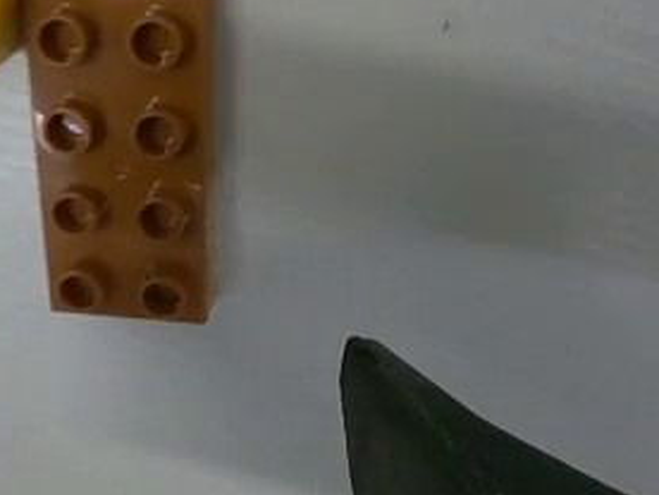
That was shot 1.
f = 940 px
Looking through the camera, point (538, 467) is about four inches away.
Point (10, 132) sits seven inches from the camera.
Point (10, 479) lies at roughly eight inches from the camera.
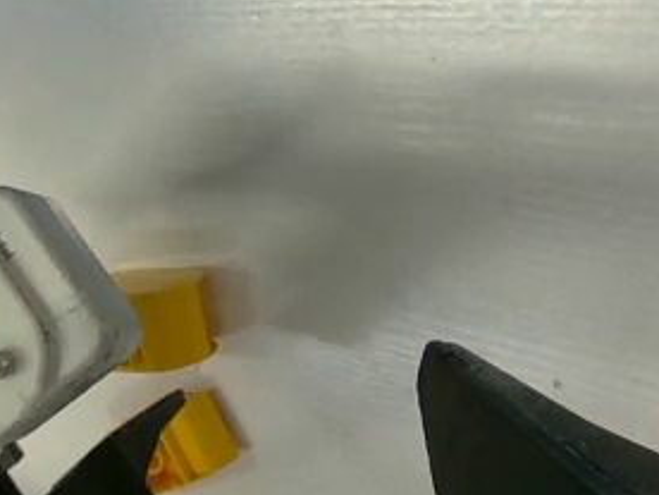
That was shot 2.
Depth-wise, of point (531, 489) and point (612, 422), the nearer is point (531, 489).
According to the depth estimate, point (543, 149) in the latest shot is twelve inches from the camera.
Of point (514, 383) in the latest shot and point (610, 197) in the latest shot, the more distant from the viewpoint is point (610, 197) in the latest shot.
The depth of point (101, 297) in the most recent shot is seven inches.
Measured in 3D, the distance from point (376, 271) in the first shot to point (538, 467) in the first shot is three inches.
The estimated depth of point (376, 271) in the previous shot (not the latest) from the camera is seven inches.
